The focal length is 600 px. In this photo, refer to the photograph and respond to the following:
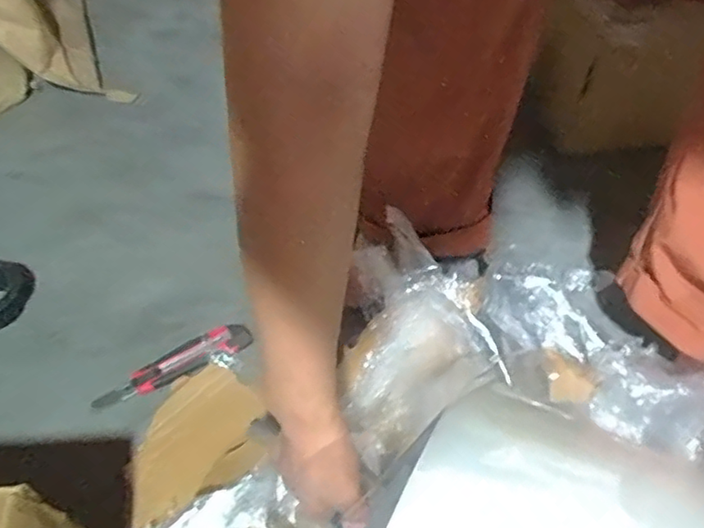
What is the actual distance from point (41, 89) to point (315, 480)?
990 millimetres

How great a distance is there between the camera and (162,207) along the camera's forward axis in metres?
0.963

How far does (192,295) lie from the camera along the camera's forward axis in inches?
32.35

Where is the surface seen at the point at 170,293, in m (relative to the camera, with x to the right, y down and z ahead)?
(-0.243, 0.039, 0.829)

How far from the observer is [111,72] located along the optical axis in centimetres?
111.5

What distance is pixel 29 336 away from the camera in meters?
0.789

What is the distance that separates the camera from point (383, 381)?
664 millimetres

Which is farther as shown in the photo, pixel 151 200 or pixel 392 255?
pixel 151 200

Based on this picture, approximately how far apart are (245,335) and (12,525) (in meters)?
0.348

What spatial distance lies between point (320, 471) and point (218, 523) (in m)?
0.172

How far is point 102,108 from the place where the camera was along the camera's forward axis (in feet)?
3.497

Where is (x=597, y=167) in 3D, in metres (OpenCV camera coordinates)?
(0.370, -0.145, 0.879)

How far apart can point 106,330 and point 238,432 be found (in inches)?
9.32

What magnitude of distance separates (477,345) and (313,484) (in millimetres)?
245

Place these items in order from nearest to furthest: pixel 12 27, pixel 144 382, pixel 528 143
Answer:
pixel 144 382, pixel 528 143, pixel 12 27

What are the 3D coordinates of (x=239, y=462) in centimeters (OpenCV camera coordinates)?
(-11.7, 20.9, 64.3)

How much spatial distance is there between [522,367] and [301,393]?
0.344 meters

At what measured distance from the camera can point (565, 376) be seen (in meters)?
0.650

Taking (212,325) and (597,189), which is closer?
(212,325)

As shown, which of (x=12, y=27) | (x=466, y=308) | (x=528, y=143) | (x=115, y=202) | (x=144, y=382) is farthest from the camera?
(x=12, y=27)

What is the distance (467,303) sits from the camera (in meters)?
0.601

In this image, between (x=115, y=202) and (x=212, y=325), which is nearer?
(x=212, y=325)

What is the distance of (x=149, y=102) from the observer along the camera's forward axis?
111.2cm
